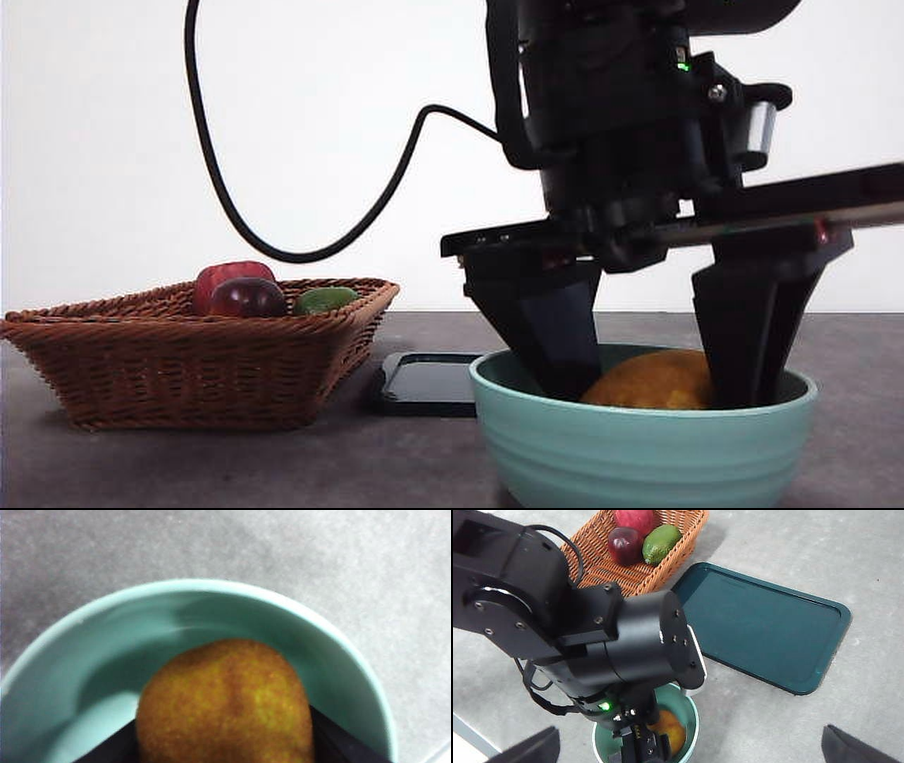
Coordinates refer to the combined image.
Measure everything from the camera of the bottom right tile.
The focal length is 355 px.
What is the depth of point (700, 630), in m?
0.529
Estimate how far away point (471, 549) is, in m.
0.197
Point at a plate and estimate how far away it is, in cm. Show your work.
Position in the image: (763, 624)
Opposite edges: (672, 587), (833, 656)
Size in the image = sqrt((833 - 672)**2 + (656 - 587)**2) = 175 px
Real size ~ 27.0 cm
Distance = focal length * real size / size in the image = 355 * 27.0 / 175 = 54.8 cm
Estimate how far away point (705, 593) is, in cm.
57.0
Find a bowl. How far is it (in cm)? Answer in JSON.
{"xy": [686, 724], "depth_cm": 41.3}
